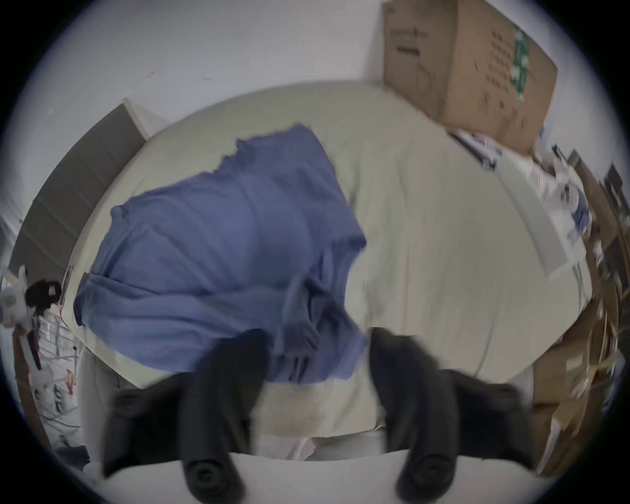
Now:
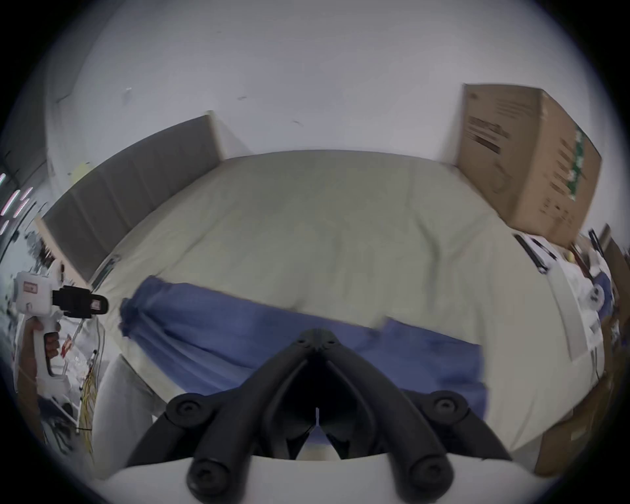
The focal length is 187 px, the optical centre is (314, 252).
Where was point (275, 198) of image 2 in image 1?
[179, 155]
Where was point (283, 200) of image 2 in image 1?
[184, 155]
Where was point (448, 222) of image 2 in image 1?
[352, 125]
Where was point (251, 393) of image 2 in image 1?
on the gripper
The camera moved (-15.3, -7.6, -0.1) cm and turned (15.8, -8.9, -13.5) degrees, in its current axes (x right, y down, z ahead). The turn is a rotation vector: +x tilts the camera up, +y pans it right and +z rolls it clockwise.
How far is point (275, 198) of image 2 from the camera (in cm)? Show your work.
Same point in image 1: (179, 155)
Lens distortion: too large to triangulate
Estimated depth ~ 56.0 cm
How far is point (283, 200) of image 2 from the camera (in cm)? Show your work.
Same point in image 1: (184, 155)
Lens distortion: too large to triangulate
Estimated depth ~ 53.8 cm
